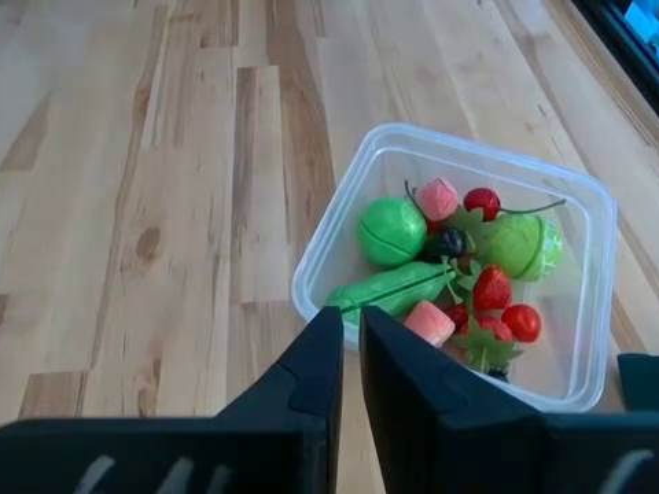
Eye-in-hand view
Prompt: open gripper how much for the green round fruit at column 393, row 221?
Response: I'd put it at 5.2 cm.

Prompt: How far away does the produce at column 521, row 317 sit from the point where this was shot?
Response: About 31.5 cm from the camera.

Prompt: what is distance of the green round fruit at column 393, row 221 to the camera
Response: Roughly 34.2 cm.

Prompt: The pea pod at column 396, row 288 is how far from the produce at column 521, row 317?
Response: Just about 9.0 cm.

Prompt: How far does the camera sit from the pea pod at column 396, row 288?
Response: About 32.3 cm from the camera.

